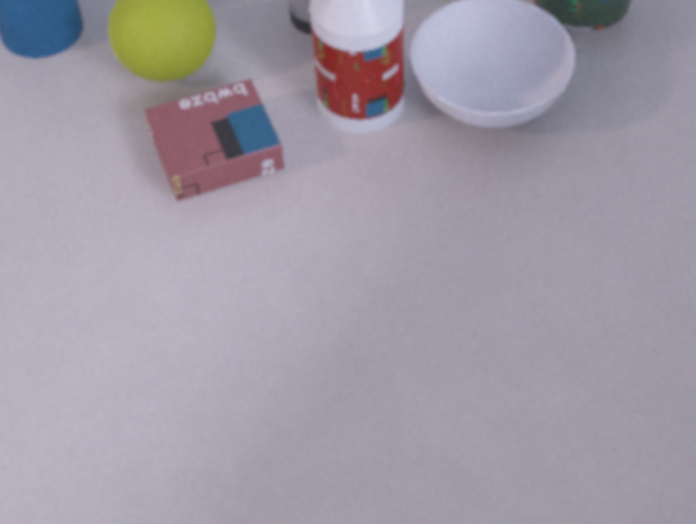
Guess how far the bottle at pixel (359, 42) is from the lens. (Unit: inches) Digits only.
Answer: 42.0
Tell me the distance between pixel (488, 126) and the bottle at pixel (359, 42). (Unit: inches) Digits only.
Answer: 4.9
Estimate the real-world distance between pixel (674, 238) and pixel (478, 6). (Unit: inches) Digits only.
Answer: 9.9
If I'm looking through this camera, how far away is pixel (209, 507), in inches? Digits only.
Answer: 38.0
How far would I have to move to get from pixel (380, 25) to pixel (48, 40) in a straight line, in inches? Digits only.
Answer: 11.5
For this image, determine the depth of pixel (478, 6). (Unit: inches) Digits only.
Answer: 46.2
How far into the scene is pixel (380, 25), counting from the camera, in inches? Digits only.
Answer: 41.8
